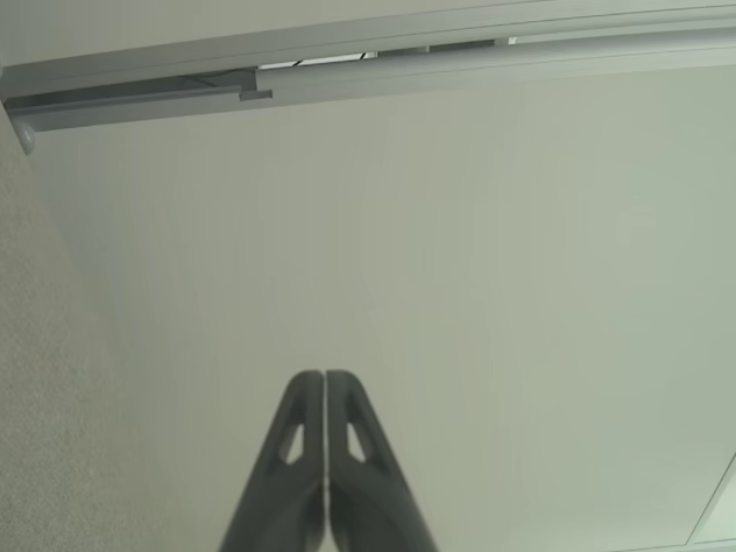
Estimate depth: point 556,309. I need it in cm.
81.7

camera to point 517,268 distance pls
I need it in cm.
77.8

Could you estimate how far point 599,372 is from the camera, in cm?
88.4

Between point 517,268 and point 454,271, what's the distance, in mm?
84

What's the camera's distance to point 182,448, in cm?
88.8

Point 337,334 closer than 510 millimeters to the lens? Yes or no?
No

